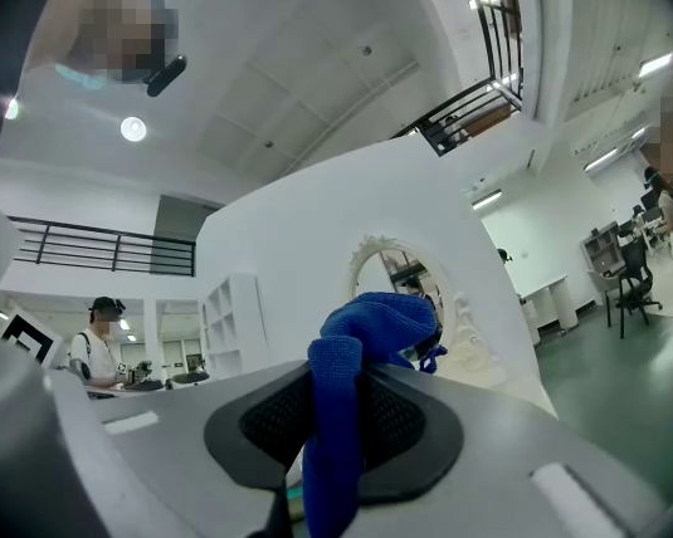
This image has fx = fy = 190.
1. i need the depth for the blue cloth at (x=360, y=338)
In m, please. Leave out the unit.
0.10
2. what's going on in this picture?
a gripper is holding a piece of blue fabric in front of an oval mirror with an ornate white frame, in a big white room with a few people and some office furniture around.
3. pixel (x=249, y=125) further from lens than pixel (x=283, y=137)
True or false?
False
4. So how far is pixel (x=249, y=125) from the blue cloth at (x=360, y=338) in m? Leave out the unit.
5.01
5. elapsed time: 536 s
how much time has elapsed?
536 seconds have elapsed.
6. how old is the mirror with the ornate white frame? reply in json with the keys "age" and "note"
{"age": null, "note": "can't tell the mirror's age from a photo"}
